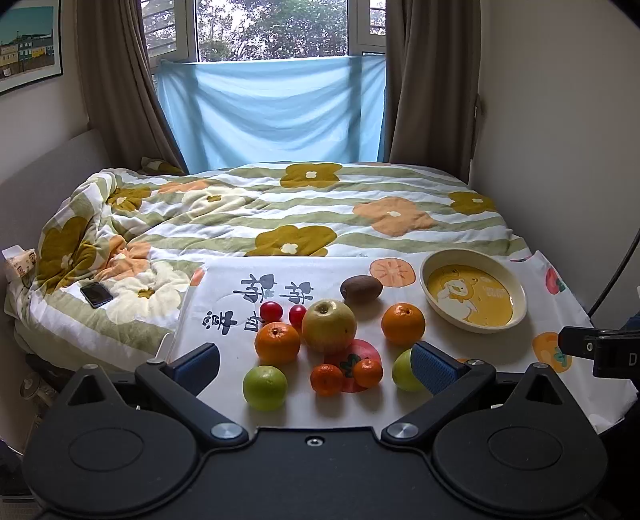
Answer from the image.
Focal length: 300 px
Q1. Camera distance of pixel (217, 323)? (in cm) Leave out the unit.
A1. 44

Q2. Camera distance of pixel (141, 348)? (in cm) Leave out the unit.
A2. 63

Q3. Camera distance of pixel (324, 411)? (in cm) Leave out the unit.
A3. 33

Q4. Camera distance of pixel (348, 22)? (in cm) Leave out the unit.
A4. 118

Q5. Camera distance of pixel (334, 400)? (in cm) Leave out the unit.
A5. 34

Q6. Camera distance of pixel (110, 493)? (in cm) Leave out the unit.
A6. 3

